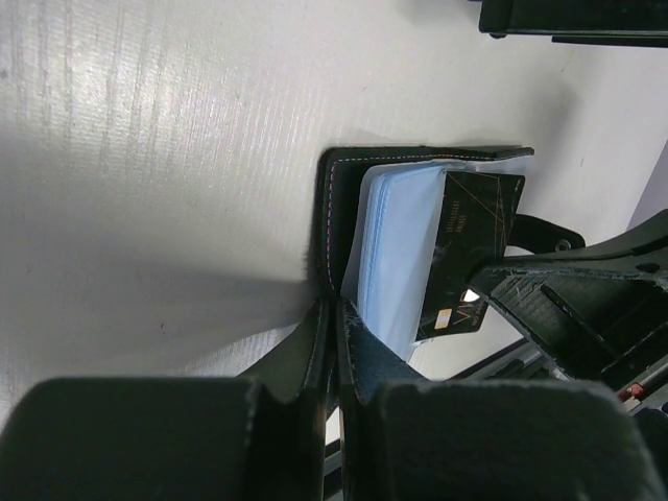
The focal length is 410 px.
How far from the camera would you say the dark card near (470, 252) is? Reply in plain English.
It's roughly 19.4cm from the lens.

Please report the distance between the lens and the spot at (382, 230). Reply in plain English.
Roughly 13.5cm.

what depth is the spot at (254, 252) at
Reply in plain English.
About 11.7cm.

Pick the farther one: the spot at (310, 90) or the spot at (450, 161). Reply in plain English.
My answer is the spot at (450, 161).

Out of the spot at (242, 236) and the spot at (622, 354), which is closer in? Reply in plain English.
The spot at (242, 236) is closer to the camera.

